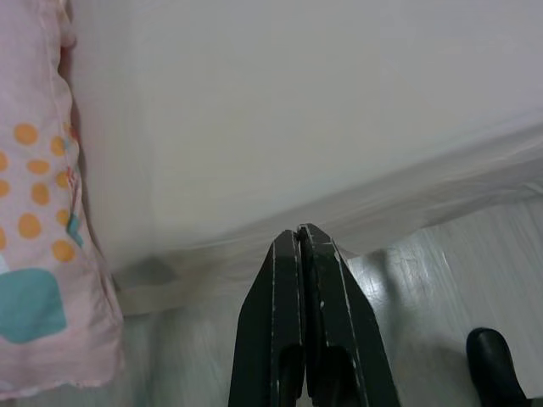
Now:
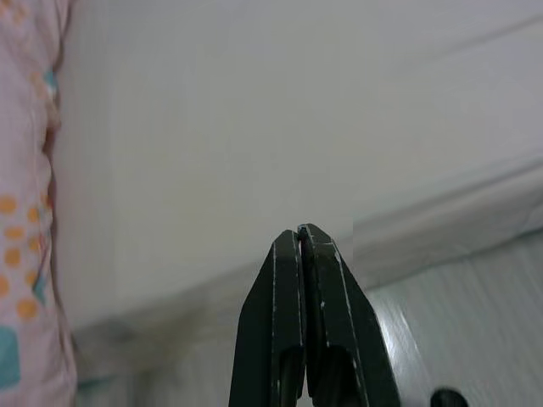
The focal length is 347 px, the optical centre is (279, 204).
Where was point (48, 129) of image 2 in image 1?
[62, 44]
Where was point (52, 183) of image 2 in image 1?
[74, 111]
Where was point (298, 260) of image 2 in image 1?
on the gripper
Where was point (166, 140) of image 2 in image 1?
[200, 58]
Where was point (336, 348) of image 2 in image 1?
on the gripper
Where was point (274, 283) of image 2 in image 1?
on the gripper
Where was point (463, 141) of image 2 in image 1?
out of view
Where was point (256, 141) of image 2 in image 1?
[307, 57]
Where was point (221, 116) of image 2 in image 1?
[264, 27]
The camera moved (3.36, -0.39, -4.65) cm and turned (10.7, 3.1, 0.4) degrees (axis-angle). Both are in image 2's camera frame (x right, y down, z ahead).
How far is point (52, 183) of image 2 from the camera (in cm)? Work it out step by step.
Same point in image 1: (74, 111)
Lens distortion: small
With the camera's turn undone = (74, 111) rotated by (-10.7, -3.1, -0.4) degrees = (54, 177)
Shift in y = 177 - 183 = -6 px, too small to triangulate
Depth by eye ~ 38.4 cm
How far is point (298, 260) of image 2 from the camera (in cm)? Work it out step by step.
Same point in image 1: it moves with the camera, so can't triangulate
Depth by eye ~ 8.8 cm
